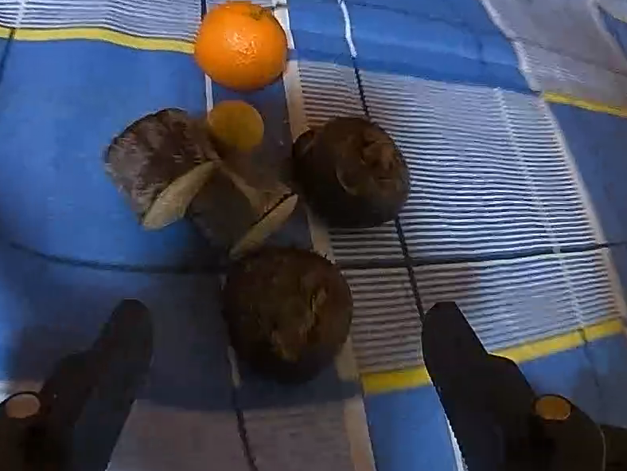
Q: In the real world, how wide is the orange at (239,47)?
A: 1.6 inches.
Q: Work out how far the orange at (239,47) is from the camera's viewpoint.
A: 7.7 inches.
